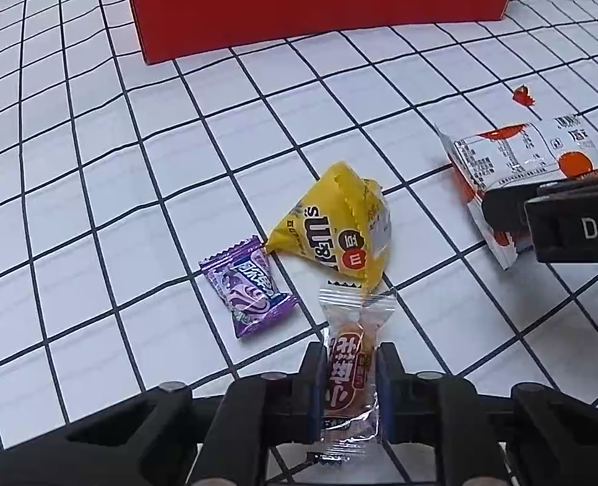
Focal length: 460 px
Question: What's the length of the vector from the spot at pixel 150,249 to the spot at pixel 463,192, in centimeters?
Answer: I get 15 centimeters.

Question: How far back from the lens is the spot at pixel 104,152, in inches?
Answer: Somewhere near 9 inches.

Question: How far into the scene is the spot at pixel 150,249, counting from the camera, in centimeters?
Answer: Roughly 21 centimeters from the viewpoint.

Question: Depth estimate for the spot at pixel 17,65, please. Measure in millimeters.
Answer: Estimated at 295 millimeters.

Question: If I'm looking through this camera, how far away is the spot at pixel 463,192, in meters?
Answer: Roughly 0.22 meters from the viewpoint.

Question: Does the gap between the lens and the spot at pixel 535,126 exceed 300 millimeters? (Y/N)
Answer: N

